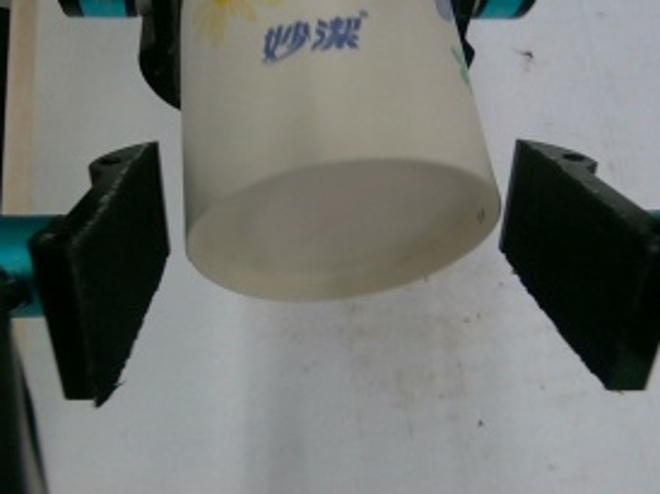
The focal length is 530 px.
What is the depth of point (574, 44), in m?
0.294
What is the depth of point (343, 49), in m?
0.089
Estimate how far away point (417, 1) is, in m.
0.097
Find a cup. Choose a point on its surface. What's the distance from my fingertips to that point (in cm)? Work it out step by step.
Where the fingertips would meet: at (334, 234), depth ≈ 11.2 cm
Cup: at (326, 145), depth ≈ 8.4 cm
Ahead = object depth − fingertip depth = 8.4 − 11.2 = -2.8 cm
Right of the fingertips ≈ -0.4 cm
Down from the fingertips ≈ -1.6 cm
Total distance = √(ahead² + right² + down²) = √((-2.8)² + (-0.4)² + (-1.6)²) = 3.2 cm
